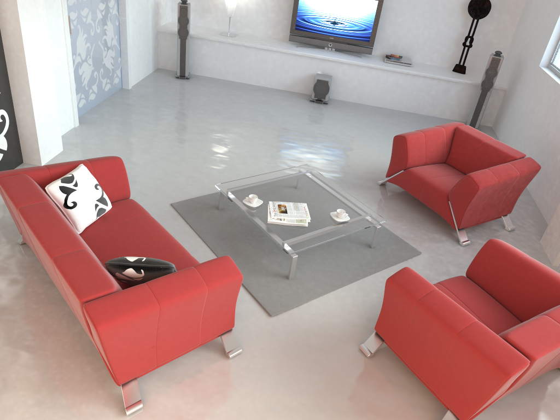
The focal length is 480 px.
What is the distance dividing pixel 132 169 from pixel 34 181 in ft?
5.82

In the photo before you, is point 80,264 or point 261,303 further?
point 261,303

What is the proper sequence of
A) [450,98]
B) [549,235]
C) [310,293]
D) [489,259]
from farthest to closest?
[450,98] → [549,235] → [310,293] → [489,259]

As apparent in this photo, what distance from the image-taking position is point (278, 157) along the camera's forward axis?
5.79 meters

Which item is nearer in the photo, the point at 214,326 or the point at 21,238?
the point at 214,326

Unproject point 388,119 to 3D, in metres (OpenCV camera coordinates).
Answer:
(1.64, -1.38, 7.37)

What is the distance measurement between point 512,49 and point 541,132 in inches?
87.5

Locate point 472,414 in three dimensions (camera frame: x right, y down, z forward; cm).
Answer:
(109, 117, 276)

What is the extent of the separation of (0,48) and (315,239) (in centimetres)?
326

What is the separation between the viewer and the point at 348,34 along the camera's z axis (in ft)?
25.2

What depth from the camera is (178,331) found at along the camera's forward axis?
9.39 ft

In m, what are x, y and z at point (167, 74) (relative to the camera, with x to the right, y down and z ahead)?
(-1.83, -2.21, 7.87)

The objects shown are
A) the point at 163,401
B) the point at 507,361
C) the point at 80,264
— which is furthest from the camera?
the point at 163,401

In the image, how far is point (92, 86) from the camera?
6.21 metres

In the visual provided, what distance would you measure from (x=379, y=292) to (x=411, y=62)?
499cm

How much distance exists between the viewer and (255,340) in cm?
334

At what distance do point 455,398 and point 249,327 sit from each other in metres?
1.41

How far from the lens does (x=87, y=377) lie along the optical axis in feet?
9.59

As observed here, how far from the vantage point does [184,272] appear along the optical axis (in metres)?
2.78

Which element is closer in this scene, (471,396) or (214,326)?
(471,396)

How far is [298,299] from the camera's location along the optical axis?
12.2ft

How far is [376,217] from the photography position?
14.3ft

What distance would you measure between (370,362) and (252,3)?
254 inches
